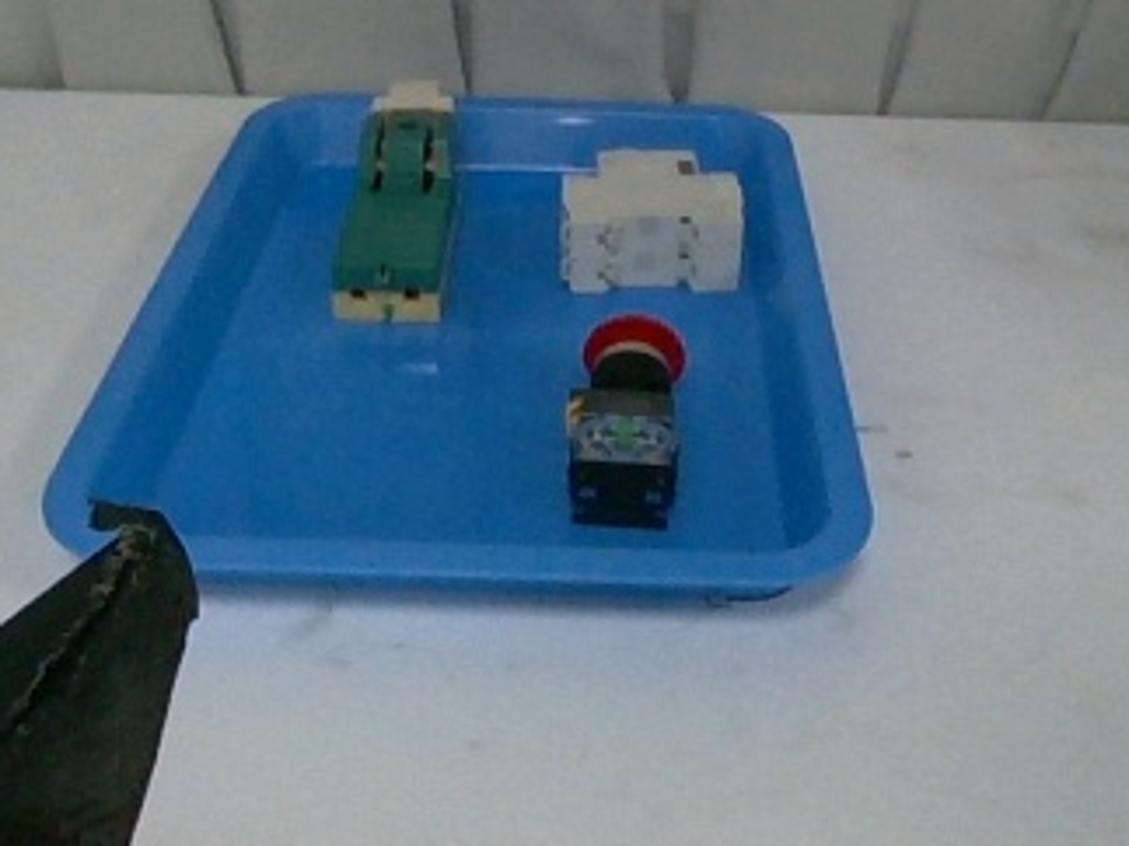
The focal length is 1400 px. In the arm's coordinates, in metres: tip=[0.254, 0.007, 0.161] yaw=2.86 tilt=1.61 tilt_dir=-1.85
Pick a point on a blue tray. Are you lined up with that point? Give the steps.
Blue tray: at (295, 435)
Going straight down, the gripper lands: below the picture
Gap right in the picture ≈ -0.114 m
Gap up in the picture ≈ 0.344 m
Picture right, in the arm's axes = (cos(yaw), sin(yaw)) = (cos(2.86), sin(2.86)) = (-0.961, 0.278)
Picture up, in the arm's axes = (-sin(yaw), cos(yaw)) = (-0.278, -0.961)
Move = gap right × picture right + gap up × picture up = -0.114 × (-0.961, 0.278) + 0.344 × (-0.278, -0.961) = (0.014, -0.362) m
Target = tip + move = (0.254, 0.007) + (0.014, -0.362) = (0.268, -0.355) m
Length of the move = √(0.014² + (-0.362)²) = 0.362 m
Lined up (within 0.02 m)? 0.362 ≥ 0.02, so no
